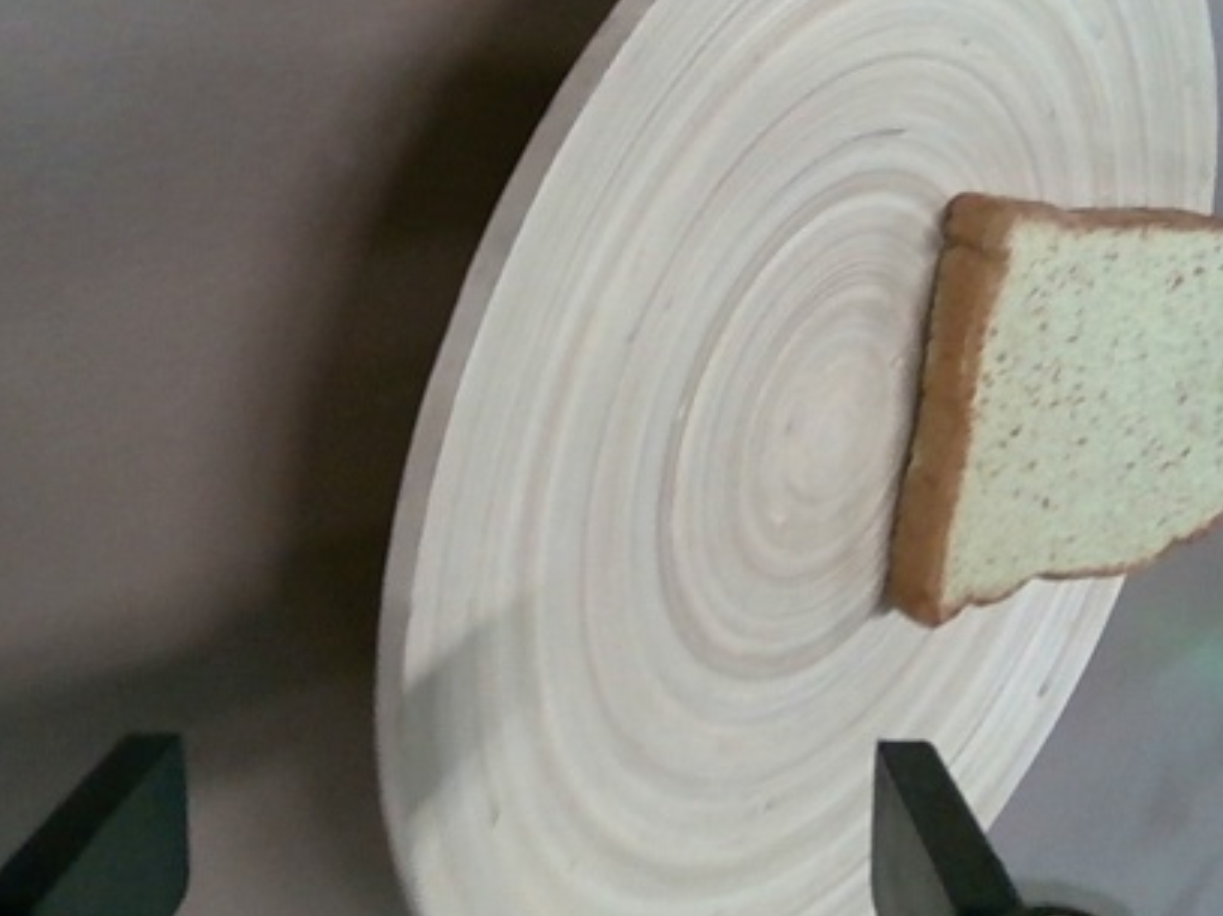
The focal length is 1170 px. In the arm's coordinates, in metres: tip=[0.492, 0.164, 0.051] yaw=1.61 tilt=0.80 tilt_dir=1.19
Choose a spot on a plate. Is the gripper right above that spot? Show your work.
Plate: at (689, 584)
Where the gripper would land: (438, 685)
Gap right in the image ~ 0.081 m
Gap up in the image ~ -0.032 m (measured parallel to the ground, though from here the point appears above the landing spot)
Image right, in the arm's axes = (cos(yaw), sin(yaw)) = (cos(1.61), sin(1.61)) = (-0.039, 0.999)
Image up, in the arm's axes = (-sin(yaw), cos(yaw)) = (-0.999, -0.039)
Move = gap right * image right + gap up * image up = 0.081 * (-0.039, 0.999) + (-0.032) * (-0.999, -0.039) = (0.029, 0.082) m
Target = tip + move = (0.492, 0.164) + (0.029, 0.082) = (0.521, 0.246) m
Distance to move = sqrt(0.029**2 + 0.082**2) = 0.087 m
Lined up (within 0.02 m)? 0.087 >= 0.02, so no
